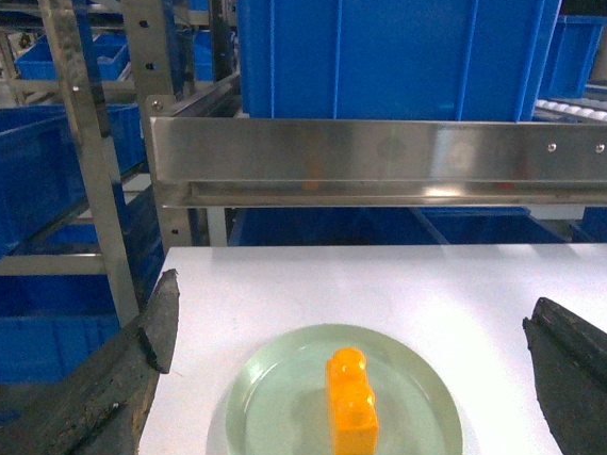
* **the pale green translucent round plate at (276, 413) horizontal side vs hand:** left
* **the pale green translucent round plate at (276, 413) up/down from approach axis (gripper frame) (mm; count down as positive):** 241
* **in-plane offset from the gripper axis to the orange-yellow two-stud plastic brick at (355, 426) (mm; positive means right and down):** 23, 209
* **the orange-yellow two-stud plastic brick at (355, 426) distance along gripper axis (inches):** 4.4
